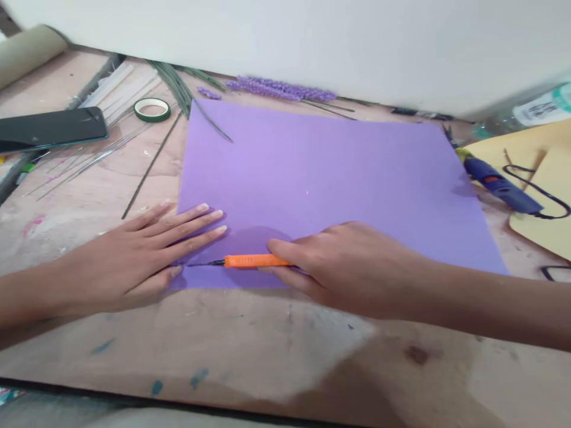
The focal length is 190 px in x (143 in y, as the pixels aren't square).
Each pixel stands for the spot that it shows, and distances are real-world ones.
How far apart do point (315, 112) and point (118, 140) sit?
0.34 metres

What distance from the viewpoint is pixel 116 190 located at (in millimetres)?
182

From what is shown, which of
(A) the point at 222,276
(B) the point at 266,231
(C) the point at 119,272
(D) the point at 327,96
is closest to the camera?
(C) the point at 119,272

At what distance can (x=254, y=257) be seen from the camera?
0.18 meters

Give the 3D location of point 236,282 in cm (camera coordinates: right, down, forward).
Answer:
(-5.4, 10.2, 20.7)

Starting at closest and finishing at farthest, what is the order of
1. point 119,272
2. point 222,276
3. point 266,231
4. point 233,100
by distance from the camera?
point 119,272, point 222,276, point 266,231, point 233,100

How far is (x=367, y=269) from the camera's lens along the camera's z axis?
6.36 inches

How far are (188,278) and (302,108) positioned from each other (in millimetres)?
413

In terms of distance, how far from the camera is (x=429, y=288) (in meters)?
0.17

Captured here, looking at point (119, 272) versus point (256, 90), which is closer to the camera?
point (119, 272)

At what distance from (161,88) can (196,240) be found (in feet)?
1.15

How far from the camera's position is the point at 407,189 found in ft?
1.20

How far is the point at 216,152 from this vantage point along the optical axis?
0.829 feet

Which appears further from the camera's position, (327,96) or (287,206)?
(327,96)

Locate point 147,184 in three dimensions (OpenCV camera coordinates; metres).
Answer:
(-0.176, -0.052, 0.205)

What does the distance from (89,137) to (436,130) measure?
1.898 feet

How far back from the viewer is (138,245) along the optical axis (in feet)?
0.50

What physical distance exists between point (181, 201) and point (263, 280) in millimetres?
160

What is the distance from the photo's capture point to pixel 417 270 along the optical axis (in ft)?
0.56

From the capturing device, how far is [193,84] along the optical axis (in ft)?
0.95

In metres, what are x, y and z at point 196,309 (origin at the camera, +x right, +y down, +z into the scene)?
(-0.090, 0.133, 0.181)

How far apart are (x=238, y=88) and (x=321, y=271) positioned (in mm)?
408

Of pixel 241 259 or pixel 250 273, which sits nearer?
pixel 241 259
